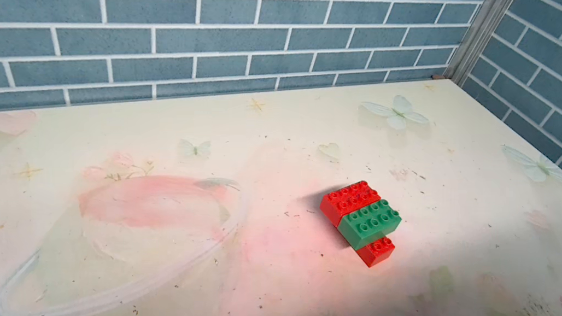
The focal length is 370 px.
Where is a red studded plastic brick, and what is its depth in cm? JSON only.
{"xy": [346, 200], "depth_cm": 40.9}
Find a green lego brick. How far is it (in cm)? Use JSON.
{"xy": [368, 223], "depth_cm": 38.8}
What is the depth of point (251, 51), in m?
0.578
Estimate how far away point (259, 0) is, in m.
0.526
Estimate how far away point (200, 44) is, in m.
0.538
